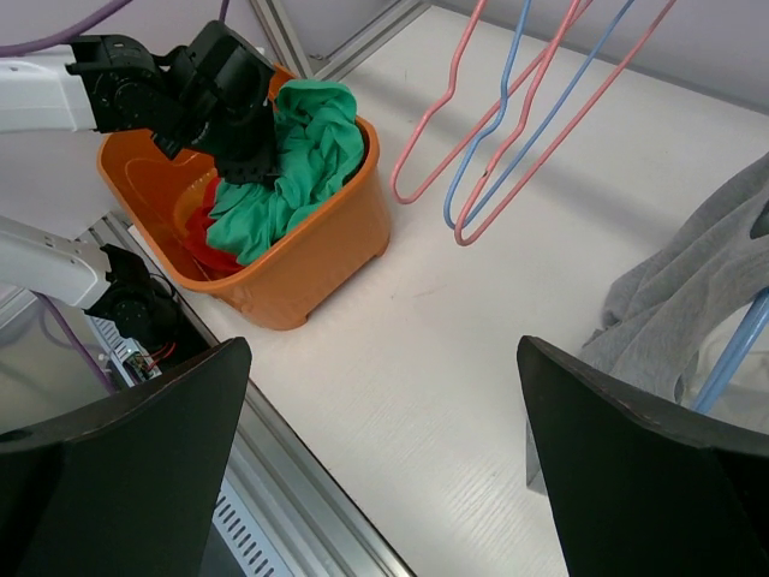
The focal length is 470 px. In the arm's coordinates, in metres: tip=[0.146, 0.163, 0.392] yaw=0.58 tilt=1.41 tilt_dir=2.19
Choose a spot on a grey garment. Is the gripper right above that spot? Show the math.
Grey garment: pixel (666, 305)
Where the gripper would land: (473, 497)
Error right in the picture ≈ 0.168 m
Error up in the picture ≈ 0.111 m
Picture right, in the arm's axes = (cos(yaw), sin(yaw)) = (cos(0.58), sin(0.58)) = (0.836, 0.548)
Picture up, in the arm's axes = (-sin(yaw), cos(yaw)) = (-0.548, 0.836)
Move = error right * picture right + error up * picture up = 0.168 * (0.836, 0.548) + 0.111 * (-0.548, 0.836) = (0.080, 0.185) m
Goal = tip + move = (0.146, 0.163) + (0.080, 0.185) = (0.226, 0.348) m
Length of the move = sqrt(0.080^2 + 0.185^2) = 0.202 m
Lined up (within 0.02 m)? 0.202 >= 0.02, so no
